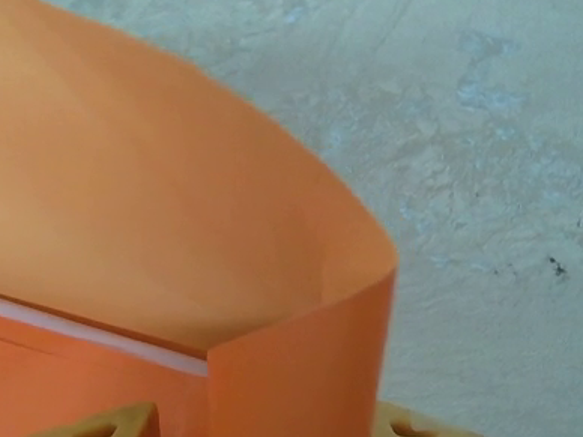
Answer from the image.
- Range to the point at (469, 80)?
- ~31.5 cm
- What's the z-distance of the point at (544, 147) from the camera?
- ~28.9 cm
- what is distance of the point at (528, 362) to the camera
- ~24.0 cm
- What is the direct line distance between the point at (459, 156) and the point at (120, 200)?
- ~21.9 cm
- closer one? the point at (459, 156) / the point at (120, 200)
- the point at (120, 200)
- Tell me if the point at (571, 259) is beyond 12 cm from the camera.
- yes
